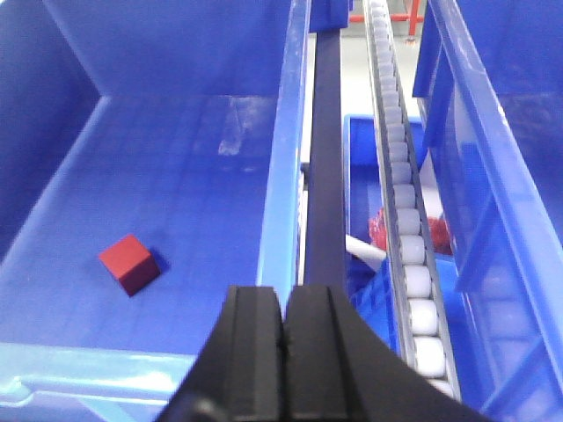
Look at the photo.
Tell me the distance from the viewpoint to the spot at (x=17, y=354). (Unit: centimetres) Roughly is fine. About 20 cm
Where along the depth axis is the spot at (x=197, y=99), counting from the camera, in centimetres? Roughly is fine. About 62 cm
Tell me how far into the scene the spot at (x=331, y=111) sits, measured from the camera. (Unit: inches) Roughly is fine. About 22 in
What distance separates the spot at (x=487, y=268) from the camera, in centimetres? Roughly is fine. About 33 cm
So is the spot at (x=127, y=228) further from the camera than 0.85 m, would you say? No
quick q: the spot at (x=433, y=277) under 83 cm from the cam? Yes
